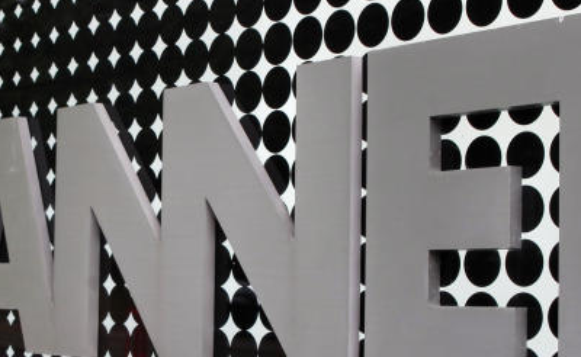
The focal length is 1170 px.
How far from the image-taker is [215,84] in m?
4.79

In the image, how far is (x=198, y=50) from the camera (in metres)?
5.00

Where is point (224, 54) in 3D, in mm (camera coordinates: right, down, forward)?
(-270, -508, 4848)

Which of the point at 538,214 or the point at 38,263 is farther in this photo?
the point at 38,263

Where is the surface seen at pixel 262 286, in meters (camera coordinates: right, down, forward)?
(-0.11, 0.41, 4.46)

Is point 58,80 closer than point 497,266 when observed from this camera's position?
No

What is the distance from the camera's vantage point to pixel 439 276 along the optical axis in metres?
3.89

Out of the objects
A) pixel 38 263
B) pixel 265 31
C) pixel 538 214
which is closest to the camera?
pixel 538 214

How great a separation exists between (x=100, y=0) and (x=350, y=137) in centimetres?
201

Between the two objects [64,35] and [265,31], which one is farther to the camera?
[64,35]

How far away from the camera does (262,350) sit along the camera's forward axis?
4531mm

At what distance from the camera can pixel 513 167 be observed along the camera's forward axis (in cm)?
362

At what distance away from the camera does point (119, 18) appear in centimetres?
552

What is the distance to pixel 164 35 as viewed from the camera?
17.1ft

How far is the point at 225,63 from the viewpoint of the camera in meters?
4.83

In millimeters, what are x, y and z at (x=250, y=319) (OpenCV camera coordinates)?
(-157, 558, 4611)

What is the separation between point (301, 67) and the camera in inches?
172

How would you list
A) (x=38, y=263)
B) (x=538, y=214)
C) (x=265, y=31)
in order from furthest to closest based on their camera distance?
(x=38, y=263)
(x=265, y=31)
(x=538, y=214)

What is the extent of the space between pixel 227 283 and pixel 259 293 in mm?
275

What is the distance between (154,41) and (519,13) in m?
1.99

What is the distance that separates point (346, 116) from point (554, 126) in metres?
0.84

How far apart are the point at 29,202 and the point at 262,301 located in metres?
1.79

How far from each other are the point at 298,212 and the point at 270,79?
592 mm
